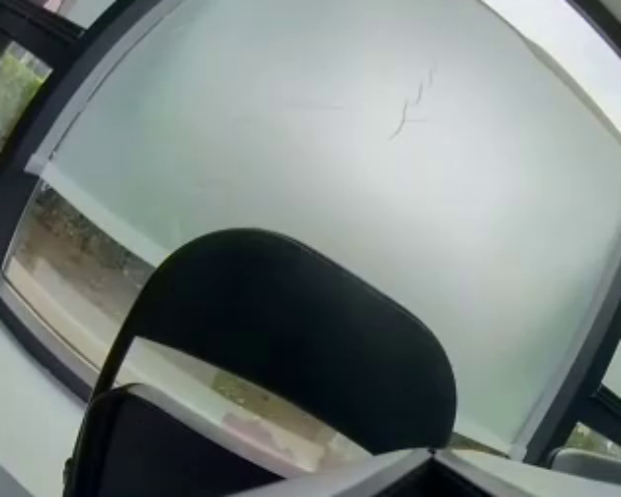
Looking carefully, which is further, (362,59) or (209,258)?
(362,59)

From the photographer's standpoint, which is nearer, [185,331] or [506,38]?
[185,331]

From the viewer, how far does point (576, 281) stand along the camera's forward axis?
62.5 centimetres

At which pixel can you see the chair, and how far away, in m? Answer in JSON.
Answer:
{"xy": [291, 350], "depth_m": 0.359}

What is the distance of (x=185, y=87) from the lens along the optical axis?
778mm

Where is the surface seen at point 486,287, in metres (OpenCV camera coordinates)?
(0.436, 0.091, 0.652)

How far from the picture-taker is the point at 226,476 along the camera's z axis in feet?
1.01

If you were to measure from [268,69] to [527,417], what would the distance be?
1198mm

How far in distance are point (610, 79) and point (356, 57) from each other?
0.99 metres

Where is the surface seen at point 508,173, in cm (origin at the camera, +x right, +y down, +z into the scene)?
(50.9, -22.6, 67.9)

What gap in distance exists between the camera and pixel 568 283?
0.63 meters

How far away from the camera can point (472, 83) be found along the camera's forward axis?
0.72 meters

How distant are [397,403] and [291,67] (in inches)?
31.57

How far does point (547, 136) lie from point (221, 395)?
1154 millimetres

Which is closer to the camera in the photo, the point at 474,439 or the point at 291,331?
the point at 291,331

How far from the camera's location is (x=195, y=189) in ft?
2.44

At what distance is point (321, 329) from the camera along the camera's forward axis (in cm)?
36.0

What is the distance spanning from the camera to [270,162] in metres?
0.73
